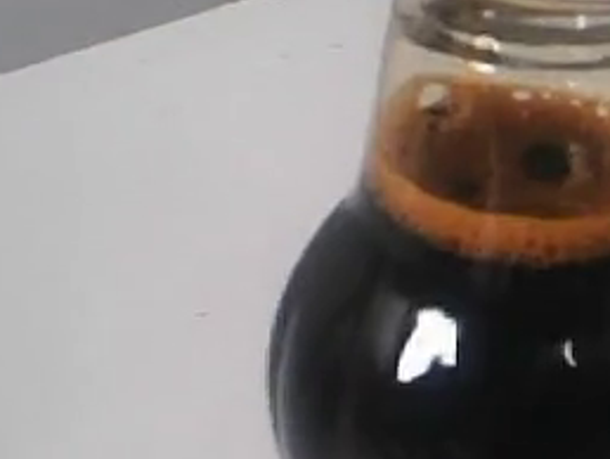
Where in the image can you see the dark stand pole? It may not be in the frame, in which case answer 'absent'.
absent

